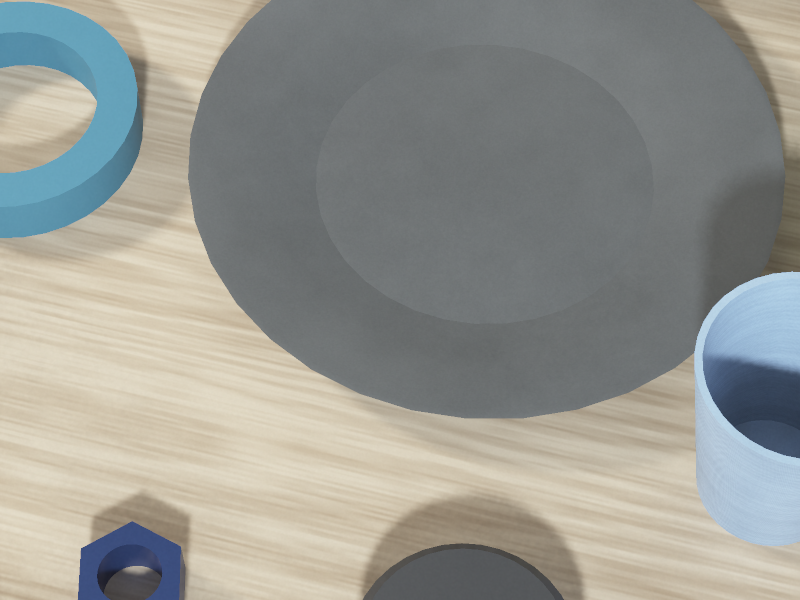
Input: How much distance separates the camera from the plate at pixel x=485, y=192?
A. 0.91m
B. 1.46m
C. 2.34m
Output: A. 0.91m
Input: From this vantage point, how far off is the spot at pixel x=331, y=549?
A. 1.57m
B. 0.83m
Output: B. 0.83m
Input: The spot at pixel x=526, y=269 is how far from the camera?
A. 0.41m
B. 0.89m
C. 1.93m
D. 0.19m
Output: B. 0.89m
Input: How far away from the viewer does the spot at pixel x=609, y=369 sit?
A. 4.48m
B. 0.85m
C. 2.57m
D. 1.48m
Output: B. 0.85m
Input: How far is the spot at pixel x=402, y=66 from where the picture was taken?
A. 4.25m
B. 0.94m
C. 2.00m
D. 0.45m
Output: B. 0.94m
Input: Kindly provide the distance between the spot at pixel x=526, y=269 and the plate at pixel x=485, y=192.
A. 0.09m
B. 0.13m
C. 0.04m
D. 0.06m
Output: C. 0.04m
